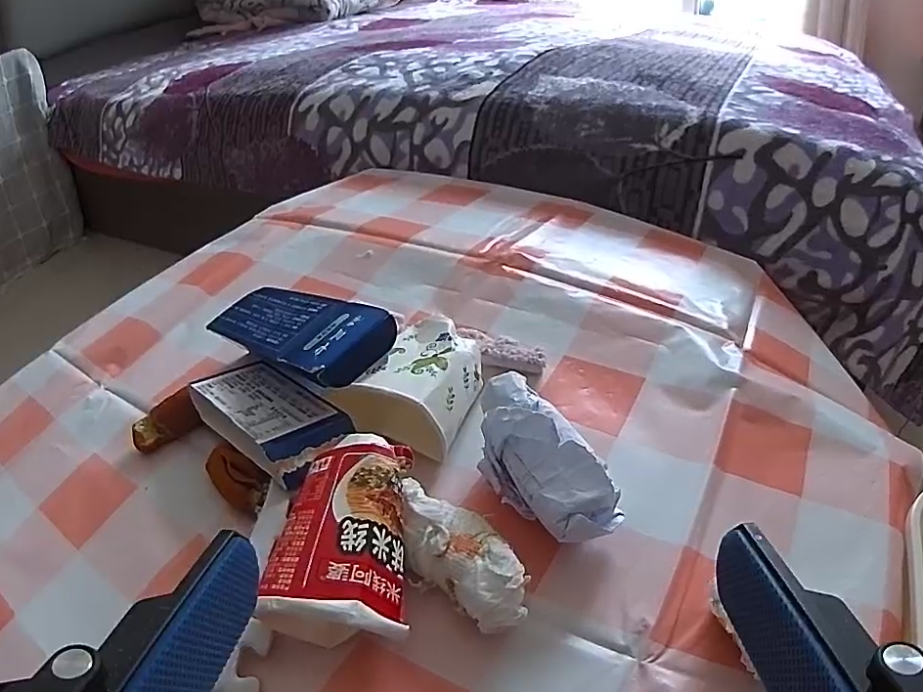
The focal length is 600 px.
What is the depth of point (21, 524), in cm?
27.9
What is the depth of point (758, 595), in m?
0.09
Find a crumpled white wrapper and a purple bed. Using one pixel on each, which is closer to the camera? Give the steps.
Crumpled white wrapper: pixel (466, 558), depth ≈ 24.5 cm
Purple bed: pixel (549, 118), depth ≈ 60.3 cm
Depths: 24.5 < 60.3
Closer: crumpled white wrapper
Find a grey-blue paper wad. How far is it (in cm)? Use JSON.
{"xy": [549, 460], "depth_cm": 26.9}
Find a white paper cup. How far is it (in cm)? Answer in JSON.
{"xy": [427, 382], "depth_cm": 31.8}
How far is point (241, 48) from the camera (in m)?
1.23
